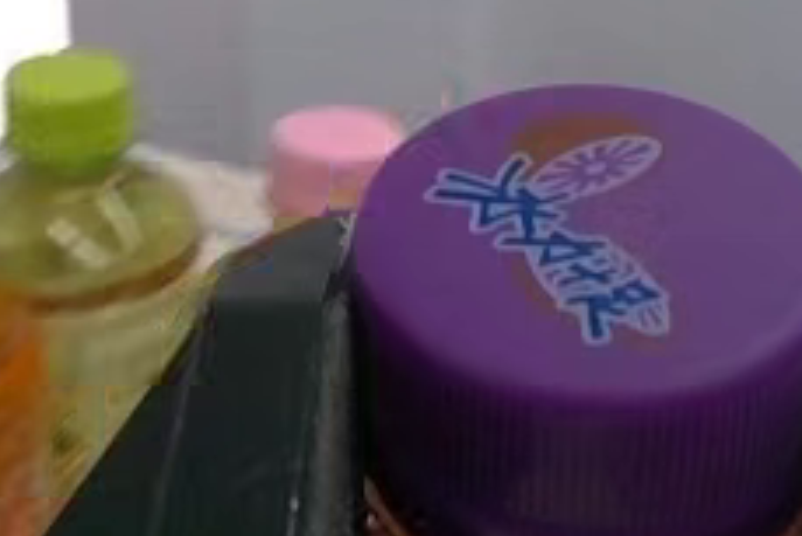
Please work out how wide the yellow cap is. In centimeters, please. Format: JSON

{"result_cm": 3}

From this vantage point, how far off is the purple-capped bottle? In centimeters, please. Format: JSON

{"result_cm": 8}

